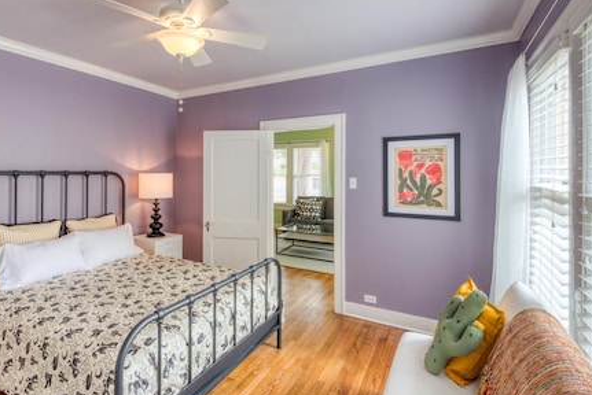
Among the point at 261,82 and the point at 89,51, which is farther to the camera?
the point at 261,82

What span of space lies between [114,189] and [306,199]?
404 cm

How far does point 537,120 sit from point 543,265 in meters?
0.94

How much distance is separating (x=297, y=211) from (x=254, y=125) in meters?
3.20

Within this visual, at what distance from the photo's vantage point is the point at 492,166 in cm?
312

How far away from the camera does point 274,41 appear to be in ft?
9.41

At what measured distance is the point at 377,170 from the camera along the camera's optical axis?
3.51m

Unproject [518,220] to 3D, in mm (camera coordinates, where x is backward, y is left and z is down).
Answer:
(-2508, -1462, 138)

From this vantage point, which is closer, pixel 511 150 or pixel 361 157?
pixel 511 150

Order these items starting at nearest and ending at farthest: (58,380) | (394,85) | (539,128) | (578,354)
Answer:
1. (578,354)
2. (58,380)
3. (539,128)
4. (394,85)

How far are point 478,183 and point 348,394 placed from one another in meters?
2.06

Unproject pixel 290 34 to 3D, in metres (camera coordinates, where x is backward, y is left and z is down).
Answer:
(-2.75, 0.06, -1.38)

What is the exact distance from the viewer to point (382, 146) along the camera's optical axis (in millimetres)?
3466

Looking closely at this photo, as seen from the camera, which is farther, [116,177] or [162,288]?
[116,177]

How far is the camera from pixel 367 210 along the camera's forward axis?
359 cm

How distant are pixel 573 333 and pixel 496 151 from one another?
1.72 meters

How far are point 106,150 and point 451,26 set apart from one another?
11.7 feet

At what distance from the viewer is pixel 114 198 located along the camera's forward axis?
3.64 m

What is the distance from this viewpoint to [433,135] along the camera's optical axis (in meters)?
3.28

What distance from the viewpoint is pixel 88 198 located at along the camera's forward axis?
3322 mm

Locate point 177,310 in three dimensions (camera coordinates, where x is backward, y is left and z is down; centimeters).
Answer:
(-199, 73, 69)

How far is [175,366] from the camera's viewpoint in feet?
5.89

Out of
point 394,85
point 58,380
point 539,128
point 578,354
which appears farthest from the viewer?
point 394,85
